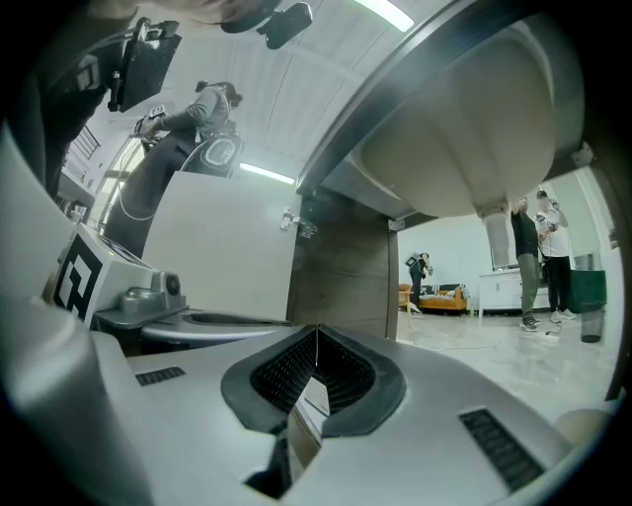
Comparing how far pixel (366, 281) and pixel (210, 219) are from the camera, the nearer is pixel (210, 219).
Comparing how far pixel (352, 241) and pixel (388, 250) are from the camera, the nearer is pixel (352, 241).
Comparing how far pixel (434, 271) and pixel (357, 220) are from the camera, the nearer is pixel (357, 220).
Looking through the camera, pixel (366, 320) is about 18 in away.
